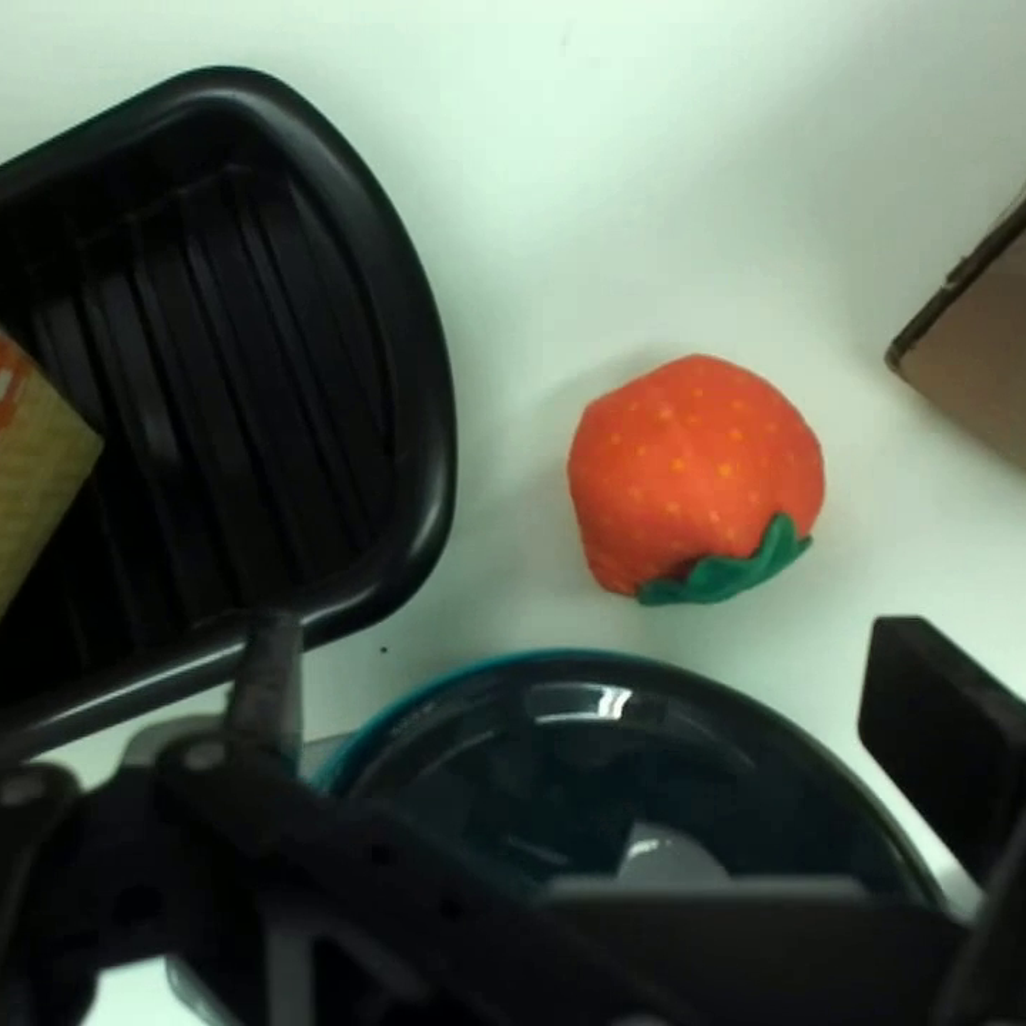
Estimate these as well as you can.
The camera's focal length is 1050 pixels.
Q: Does a 3 inches opening suffice to grasp the strawberry at (697,451) across its width?
A: No B: Yes
A: B
Q: What's the as-the-crow-flies distance from the strawberry at (697,451) to the black tray at (178,247)?
A: 30.7 inches B: 2.9 inches C: 14.0 inches D: 6.4 inches
A: D
Q: What's the camera's distance to the strawberry at (697,451)?
A: 4.8 inches B: 8.6 inches
A: B
